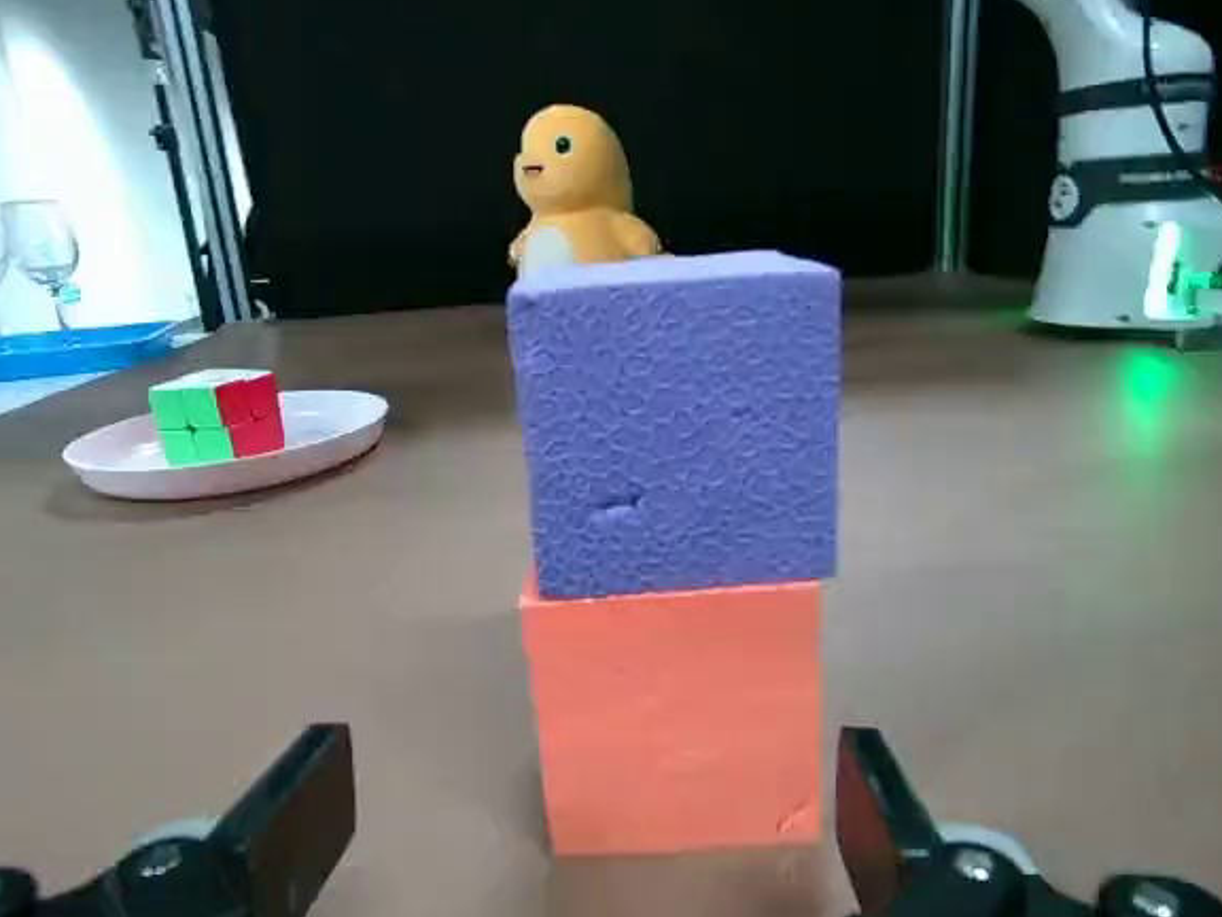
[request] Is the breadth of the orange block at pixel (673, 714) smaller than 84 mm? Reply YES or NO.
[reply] YES
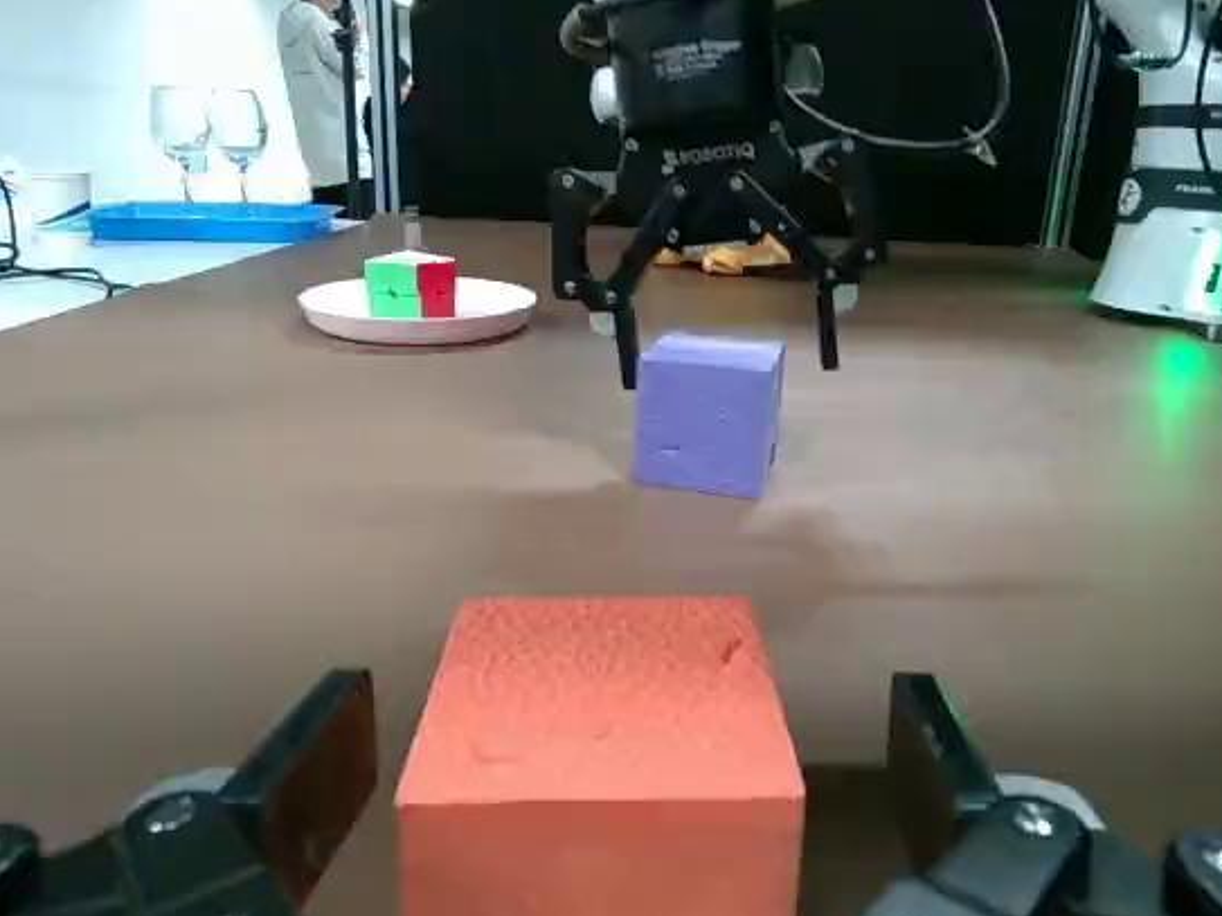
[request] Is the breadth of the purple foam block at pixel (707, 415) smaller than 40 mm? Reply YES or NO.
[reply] NO
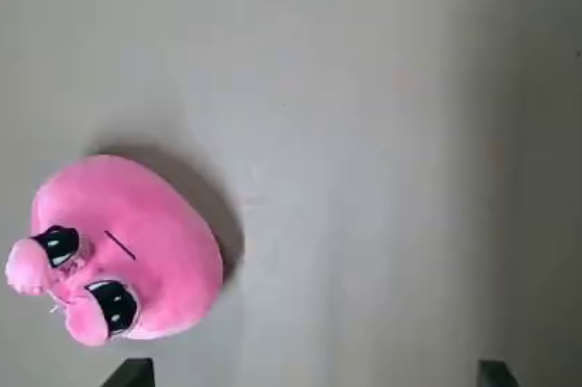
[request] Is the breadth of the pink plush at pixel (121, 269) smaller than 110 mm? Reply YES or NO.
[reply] NO
